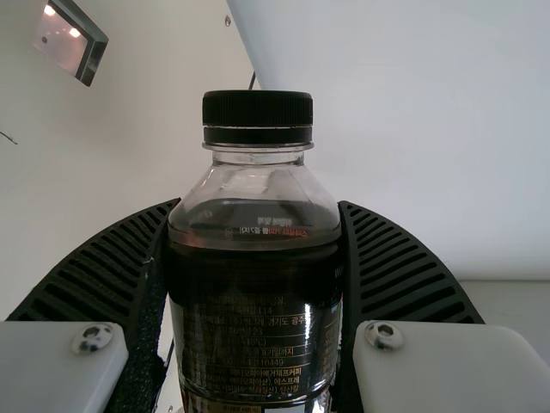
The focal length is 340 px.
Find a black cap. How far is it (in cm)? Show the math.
Location: (237, 116)
Endpoints: (203, 117), (312, 117)
Size in the image = 312 − 203 = 109 px
Real size ≈ 3.5 cm
Depth = focal length × real size / size in the image = 340 × 3.5 / 109 = 10.9 cm
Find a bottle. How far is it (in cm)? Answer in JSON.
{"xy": [253, 260], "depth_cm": 9.2}
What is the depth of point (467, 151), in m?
0.677
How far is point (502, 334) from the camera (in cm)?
6.7
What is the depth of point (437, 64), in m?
0.536
